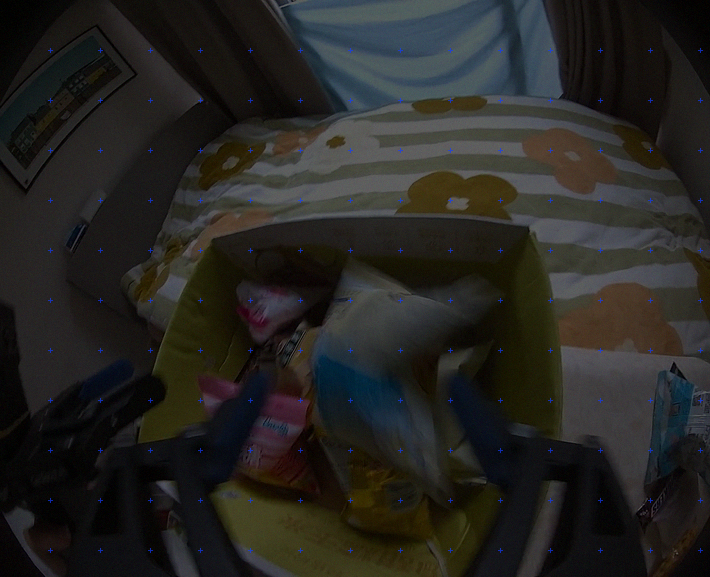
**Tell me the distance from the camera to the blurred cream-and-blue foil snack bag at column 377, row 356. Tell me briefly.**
14.3 centimeters or so.

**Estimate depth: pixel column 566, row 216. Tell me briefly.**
About 43.7 centimeters from the camera.

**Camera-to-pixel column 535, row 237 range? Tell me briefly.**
Close to 14.2 centimeters.

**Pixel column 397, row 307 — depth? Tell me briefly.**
About 14.3 centimeters.

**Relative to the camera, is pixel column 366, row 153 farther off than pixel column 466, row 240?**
Yes

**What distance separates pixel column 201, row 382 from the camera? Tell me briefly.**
22.4 centimeters, roughly.

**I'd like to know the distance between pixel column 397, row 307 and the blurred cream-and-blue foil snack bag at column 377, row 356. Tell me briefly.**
Roughly 2.8 centimeters.

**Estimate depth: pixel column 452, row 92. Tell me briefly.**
90.2 centimeters from the camera.

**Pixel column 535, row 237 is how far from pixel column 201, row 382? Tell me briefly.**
Estimated: 29.8 centimeters.

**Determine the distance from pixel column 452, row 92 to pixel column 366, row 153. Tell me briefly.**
Straight line: 66.4 centimeters.

